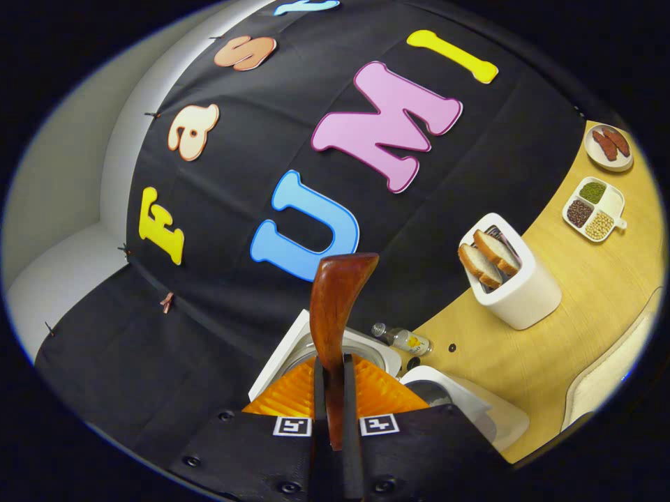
I want to know how far the small bottle at (400, 340) is from the spoon at (334, 307).
Answer: 524mm
Camera distance of the spot at (453, 382)?
Answer: 258mm
Taking the spoon at (334, 307) as the reference, how far behind it is the spot at (299, 213) in depth?
Answer: 544mm
What distance separates the spot at (492, 247) from the camera?
Answer: 309mm
What's the range from the camera to the small bottle at (400, 340)?
Answer: 533mm
Kindly provide the distance between the spot at (453, 382) and the spot at (218, 342).
Answer: 824mm
Compare the depth of the spot at (313, 387) and the spot at (163, 368); which is closer to the camera?
Answer: the spot at (313, 387)
